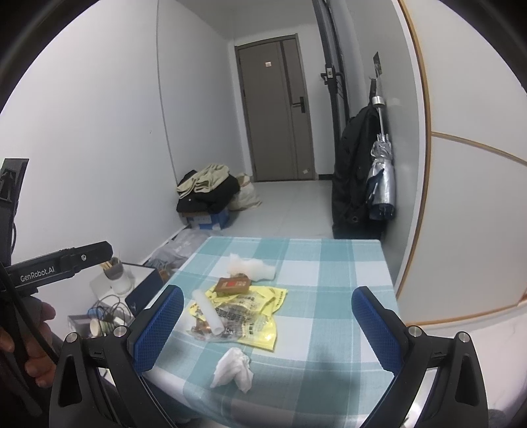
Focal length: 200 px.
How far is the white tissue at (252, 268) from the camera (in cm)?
36.6
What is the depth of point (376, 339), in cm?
7.2
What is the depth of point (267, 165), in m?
2.65
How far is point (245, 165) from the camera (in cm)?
266.7
